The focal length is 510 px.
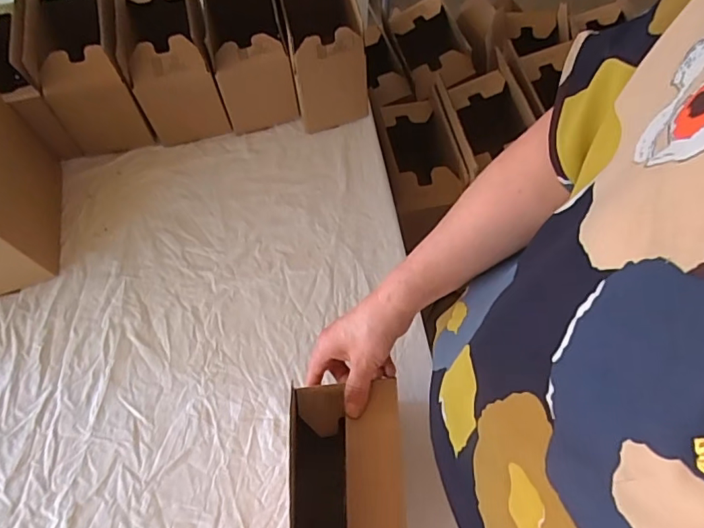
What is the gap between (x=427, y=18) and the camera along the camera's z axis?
103.8 cm

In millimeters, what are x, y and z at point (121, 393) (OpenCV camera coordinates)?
(-284, 158, 638)

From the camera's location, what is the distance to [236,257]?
2.360 feet

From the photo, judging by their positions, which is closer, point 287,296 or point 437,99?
point 287,296

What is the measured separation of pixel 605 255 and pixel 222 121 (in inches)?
26.71

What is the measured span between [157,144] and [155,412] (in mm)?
410

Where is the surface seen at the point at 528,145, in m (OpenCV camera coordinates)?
(0.140, -0.095, 0.402)

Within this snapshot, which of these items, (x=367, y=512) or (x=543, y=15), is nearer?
(x=367, y=512)

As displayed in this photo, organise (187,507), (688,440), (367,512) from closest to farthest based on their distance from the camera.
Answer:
(688,440) → (367,512) → (187,507)

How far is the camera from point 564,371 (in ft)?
0.85

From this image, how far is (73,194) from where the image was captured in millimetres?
770

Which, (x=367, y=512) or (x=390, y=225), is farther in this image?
(x=390, y=225)

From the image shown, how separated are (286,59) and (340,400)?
1.533 feet

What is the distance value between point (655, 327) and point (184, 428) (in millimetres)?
558

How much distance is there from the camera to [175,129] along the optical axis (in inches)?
30.70

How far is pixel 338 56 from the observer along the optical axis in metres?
0.69

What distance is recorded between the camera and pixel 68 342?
0.67 m

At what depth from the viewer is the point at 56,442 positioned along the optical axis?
0.62 metres

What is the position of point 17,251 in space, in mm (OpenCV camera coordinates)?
(-405, -17, 625)

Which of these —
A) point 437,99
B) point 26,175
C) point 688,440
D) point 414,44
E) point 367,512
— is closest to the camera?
point 688,440

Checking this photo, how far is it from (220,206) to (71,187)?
231 mm

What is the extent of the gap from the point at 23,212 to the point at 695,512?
74.3cm

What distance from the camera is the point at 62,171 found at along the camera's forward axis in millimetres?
783
